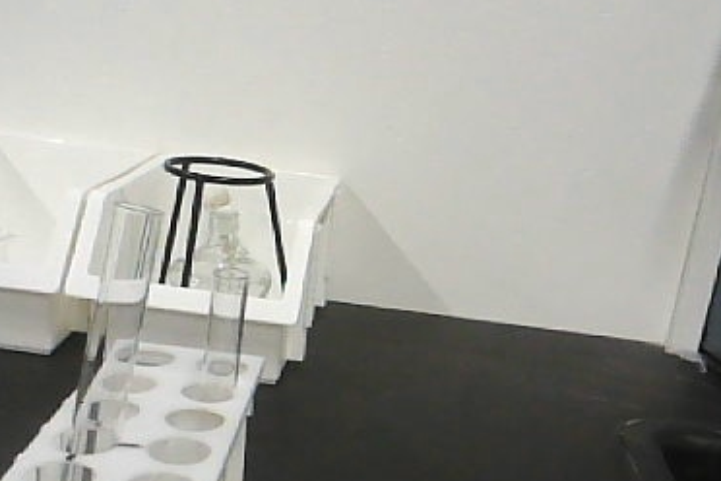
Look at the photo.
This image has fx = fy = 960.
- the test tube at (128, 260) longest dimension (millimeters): 89
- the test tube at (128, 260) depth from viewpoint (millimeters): 337
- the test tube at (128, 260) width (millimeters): 17
